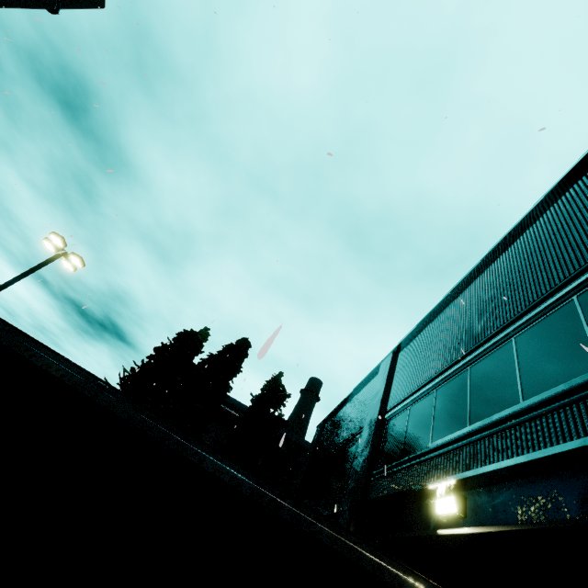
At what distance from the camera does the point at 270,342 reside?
1.04 meters

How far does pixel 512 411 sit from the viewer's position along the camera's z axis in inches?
168

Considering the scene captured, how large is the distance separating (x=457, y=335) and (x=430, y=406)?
69.8 inches

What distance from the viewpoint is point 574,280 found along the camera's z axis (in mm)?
4379

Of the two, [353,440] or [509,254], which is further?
[353,440]

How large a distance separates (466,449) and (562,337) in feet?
7.38

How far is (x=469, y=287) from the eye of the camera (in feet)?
25.2

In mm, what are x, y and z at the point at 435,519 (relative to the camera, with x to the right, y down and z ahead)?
(2241, 3560, 4641)

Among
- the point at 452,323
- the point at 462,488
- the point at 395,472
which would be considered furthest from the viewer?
the point at 452,323

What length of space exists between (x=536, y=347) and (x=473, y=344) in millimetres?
1518

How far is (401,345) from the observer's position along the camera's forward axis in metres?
10.0

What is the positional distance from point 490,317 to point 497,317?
0.25m

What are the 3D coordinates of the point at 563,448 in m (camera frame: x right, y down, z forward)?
(2.78, 1.60, 3.03)

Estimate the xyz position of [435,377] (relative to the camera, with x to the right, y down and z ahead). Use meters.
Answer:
(3.36, 1.98, 7.00)

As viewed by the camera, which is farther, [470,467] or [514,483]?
[470,467]

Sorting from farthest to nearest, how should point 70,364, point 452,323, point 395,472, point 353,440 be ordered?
1. point 353,440
2. point 452,323
3. point 395,472
4. point 70,364

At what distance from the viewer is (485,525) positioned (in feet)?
12.1

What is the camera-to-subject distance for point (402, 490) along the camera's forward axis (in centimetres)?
543

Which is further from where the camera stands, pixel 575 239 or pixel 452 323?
pixel 452 323

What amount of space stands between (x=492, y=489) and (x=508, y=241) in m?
5.15

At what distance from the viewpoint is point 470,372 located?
5949 millimetres

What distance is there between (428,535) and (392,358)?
597 centimetres

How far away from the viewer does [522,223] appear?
6.30 metres
